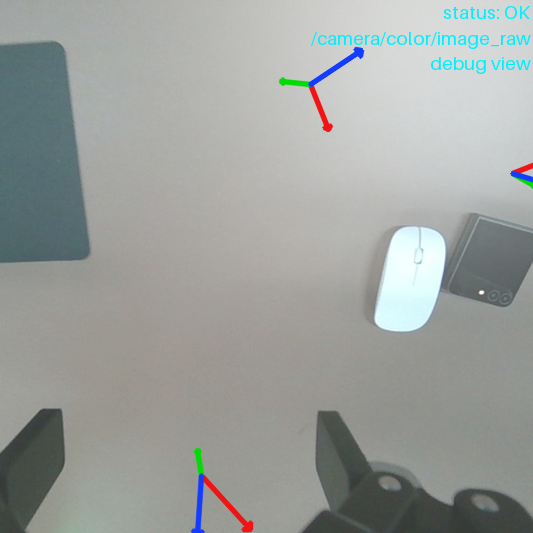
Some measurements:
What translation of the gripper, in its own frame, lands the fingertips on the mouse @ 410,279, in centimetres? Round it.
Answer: 20 cm to the right, then 3 cm up, then 26 cm forward
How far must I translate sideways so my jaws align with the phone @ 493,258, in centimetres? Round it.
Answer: 29 cm to the right
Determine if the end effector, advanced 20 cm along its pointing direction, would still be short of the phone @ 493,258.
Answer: Yes
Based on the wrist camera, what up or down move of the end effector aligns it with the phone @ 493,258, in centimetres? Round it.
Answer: 5 cm up
